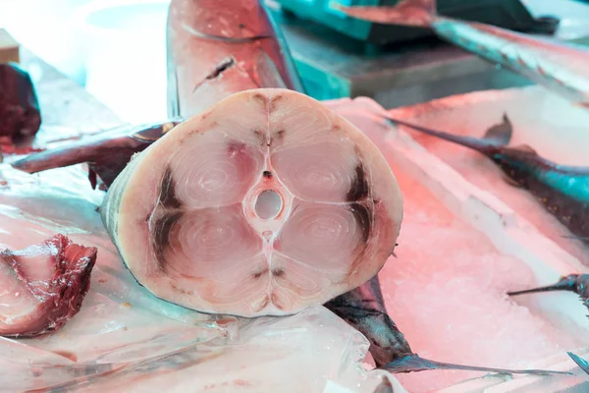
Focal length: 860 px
To fit around the large swordfish slice located at (254,206), the fingers should spread 27 centimetres.
The large swordfish slice located at (254,206) is at a depth of 79 centimetres.
